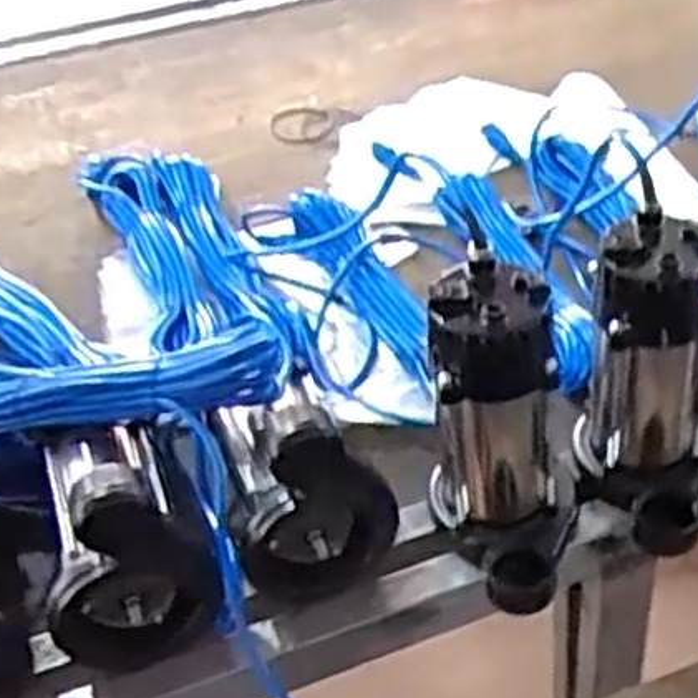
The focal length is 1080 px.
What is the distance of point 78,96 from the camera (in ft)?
5.236

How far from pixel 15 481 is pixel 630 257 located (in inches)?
21.85

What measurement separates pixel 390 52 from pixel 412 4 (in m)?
0.175

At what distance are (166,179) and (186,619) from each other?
0.569m

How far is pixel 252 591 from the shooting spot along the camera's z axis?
2.883 ft

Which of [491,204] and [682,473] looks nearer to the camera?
[682,473]

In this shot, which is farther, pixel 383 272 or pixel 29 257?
pixel 29 257

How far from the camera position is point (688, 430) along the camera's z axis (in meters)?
0.873

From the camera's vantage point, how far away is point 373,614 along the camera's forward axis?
33.50 inches

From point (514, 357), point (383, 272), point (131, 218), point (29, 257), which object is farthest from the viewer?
point (29, 257)

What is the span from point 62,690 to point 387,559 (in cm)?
26.7

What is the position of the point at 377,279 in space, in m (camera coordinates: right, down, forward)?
(0.030, -0.071, 1.121)

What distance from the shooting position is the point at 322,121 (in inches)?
57.45

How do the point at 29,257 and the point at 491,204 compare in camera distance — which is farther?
the point at 29,257

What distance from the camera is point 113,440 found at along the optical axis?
36.71 inches

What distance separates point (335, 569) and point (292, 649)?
76 mm

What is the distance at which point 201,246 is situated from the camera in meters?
1.249

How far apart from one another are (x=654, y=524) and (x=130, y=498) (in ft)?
1.339

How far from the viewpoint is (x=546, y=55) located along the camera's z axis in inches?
61.30

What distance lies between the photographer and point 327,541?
0.852m

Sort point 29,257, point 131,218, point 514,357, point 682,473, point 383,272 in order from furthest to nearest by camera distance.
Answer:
point 29,257, point 131,218, point 383,272, point 682,473, point 514,357

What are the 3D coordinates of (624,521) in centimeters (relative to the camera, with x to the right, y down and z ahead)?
(22.9, 14.4, 87.7)

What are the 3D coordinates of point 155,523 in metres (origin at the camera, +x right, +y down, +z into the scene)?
(-0.134, 0.122, 0.773)
